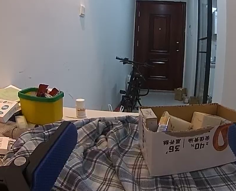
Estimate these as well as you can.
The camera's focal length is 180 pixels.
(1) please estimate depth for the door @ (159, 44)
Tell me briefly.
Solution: Approximately 4.08 metres.
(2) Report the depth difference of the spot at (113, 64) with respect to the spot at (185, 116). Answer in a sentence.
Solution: The gap is 2.17 metres.
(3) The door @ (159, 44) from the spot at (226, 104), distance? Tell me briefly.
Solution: 2.90 metres
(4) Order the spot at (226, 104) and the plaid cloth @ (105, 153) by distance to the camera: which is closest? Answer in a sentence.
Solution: The plaid cloth @ (105, 153) is nearer the lens.
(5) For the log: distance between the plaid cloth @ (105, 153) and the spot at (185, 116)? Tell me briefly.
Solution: ~0.20 metres
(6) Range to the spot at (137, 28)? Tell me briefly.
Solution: Maybe 4.11 metres.
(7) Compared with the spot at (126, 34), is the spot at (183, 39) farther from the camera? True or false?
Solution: true
